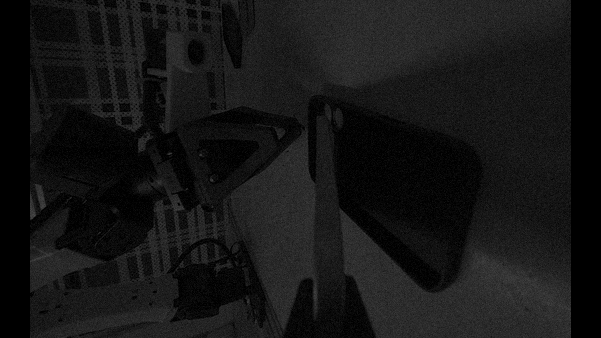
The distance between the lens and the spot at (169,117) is 24.3 centimeters.
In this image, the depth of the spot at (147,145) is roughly 23.2 centimeters.
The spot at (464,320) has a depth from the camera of 12.3 centimeters.
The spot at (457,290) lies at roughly 12.4 centimeters from the camera.
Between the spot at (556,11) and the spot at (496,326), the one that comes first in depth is the spot at (556,11).
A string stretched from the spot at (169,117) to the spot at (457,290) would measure 24.3 centimeters.
